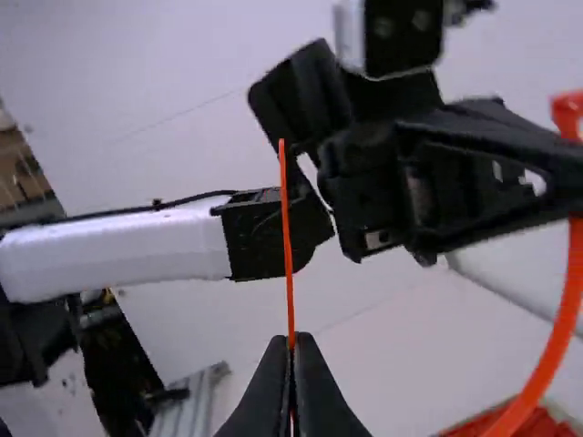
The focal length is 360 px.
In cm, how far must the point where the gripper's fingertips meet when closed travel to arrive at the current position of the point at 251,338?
81.9

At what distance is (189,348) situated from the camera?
854 mm

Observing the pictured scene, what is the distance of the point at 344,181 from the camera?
0.170m

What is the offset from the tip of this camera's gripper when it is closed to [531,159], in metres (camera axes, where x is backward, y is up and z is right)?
(-0.016, 0.055, 0.074)

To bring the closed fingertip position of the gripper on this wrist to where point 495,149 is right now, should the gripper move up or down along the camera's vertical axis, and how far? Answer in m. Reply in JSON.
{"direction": "up", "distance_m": 0.060}

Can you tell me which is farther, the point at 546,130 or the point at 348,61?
the point at 348,61

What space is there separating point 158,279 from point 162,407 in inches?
26.23

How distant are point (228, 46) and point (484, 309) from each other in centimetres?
76.4

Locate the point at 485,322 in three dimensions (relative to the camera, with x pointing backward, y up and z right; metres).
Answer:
(-0.694, -0.196, 0.377)

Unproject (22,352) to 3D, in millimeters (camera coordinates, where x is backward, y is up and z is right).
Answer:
(-278, -102, -213)

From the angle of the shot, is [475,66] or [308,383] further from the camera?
[475,66]

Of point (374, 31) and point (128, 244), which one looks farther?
point (128, 244)

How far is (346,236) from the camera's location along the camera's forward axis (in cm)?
17.8

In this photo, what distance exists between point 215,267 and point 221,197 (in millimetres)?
60

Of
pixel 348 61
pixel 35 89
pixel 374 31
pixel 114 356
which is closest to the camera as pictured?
pixel 374 31

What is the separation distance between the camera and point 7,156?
7.531 ft

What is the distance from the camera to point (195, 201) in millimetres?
291

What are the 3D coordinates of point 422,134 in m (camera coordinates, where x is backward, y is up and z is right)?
(-0.146, 0.036, 0.053)

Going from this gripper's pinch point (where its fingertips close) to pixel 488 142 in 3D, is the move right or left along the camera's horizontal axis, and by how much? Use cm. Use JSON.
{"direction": "right", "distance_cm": 6.7}

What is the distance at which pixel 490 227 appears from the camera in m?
0.133

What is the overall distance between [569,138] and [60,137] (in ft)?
2.810

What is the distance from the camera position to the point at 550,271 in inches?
24.22

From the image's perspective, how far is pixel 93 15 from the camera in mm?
703

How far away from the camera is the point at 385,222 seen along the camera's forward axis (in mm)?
179

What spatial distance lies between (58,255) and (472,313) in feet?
2.422

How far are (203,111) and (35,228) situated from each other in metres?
0.539

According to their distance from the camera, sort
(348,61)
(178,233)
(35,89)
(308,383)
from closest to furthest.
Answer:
1. (308,383)
2. (348,61)
3. (178,233)
4. (35,89)
